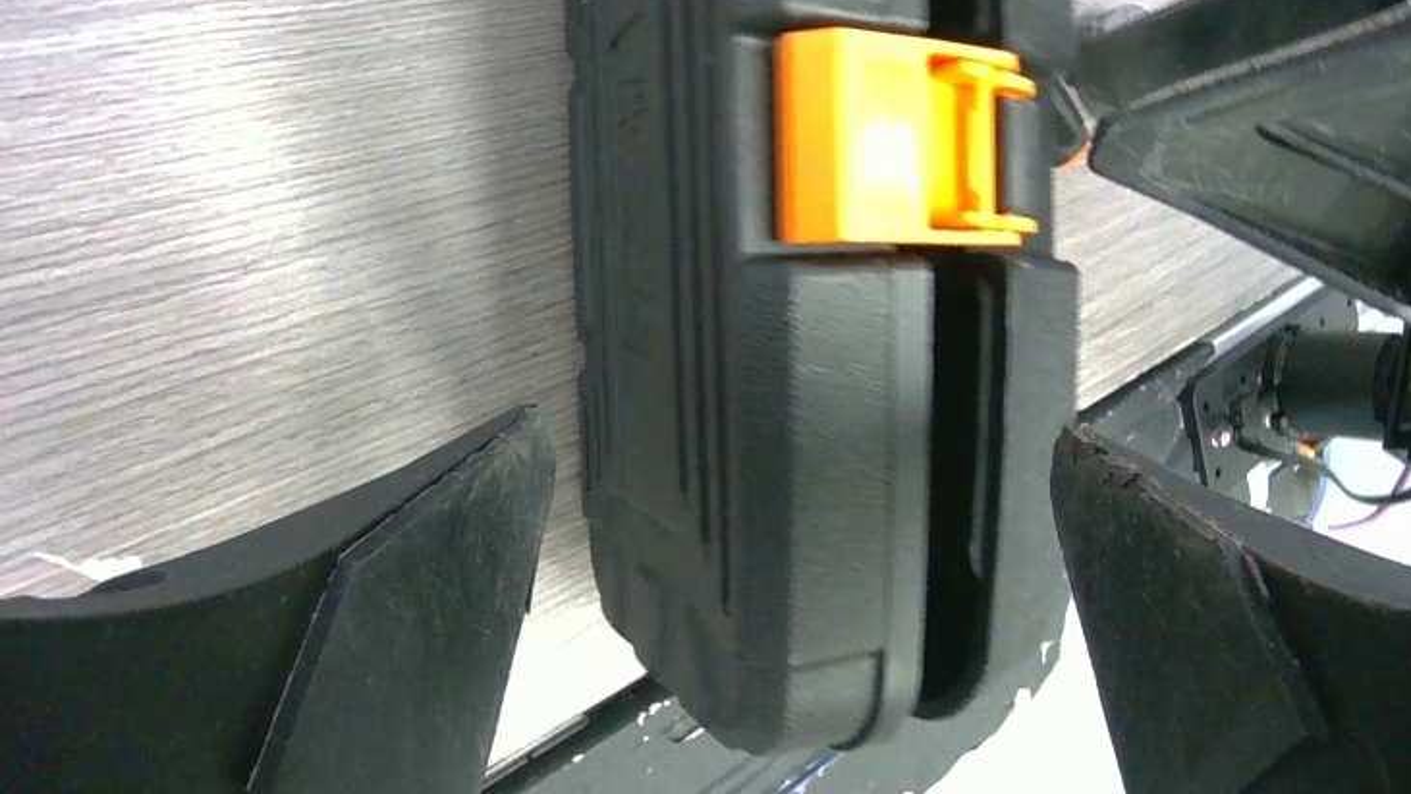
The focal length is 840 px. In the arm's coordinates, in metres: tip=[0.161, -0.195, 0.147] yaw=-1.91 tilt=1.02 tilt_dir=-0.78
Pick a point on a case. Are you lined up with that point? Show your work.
Case: pixel (774, 350)
Where the gripper would land if lowered vertically: (800, 435)
Gap right in the picture ≈ -0.007 m
Gap up in the picture ≈ 0.016 m
Picture right, in the arm's axes = (cos(yaw), sin(yaw)) = (cos(-1.91), sin(-1.91)) = (-0.333, -0.943)
Picture up, in the arm's axes = (-sin(yaw), cos(yaw)) = (0.943, -0.333)
Move = gap right · picture right + gap up · picture up = -0.007 · (-0.333, -0.943) + 0.016 · (0.943, -0.333) = (0.017, 0.001) m
Target = tip + move = (0.161, -0.195) + (0.017, 0.001) = (0.178, -0.194) m
Length of the move = √(0.017² + 0.001²) = 0.017 m
Lined up (within 0.02 m)? 0.017 < 0.02, so yes
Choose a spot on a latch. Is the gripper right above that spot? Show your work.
Latch: pixel (869, 159)
Where the gripper would land if lowered vertically: (800, 435)
Gap right in the picture ≈ 0.006 m
Gap up in the picture ≈ 0.048 m
Picture right, in the arm's axes = (cos(yaw), sin(yaw)) = (cos(-1.91), sin(-1.91)) = (-0.333, -0.943)
Picture up, in the arm's axes = (-sin(yaw), cos(yaw)) = (0.943, -0.333)
Move = gap right · picture right + gap up · picture up = 0.006 · (-0.333, -0.943) + 0.048 · (0.943, -0.333) = (0.043, -0.022) m
Target = tip + move = (0.161, -0.195) + (0.043, -0.022) = (0.204, -0.217) m
Length of the move = √(0.043² + (-0.022)²) = 0.048 m
Lined up (within 0.02 m)? 0.048 ≥ 0.02, so no
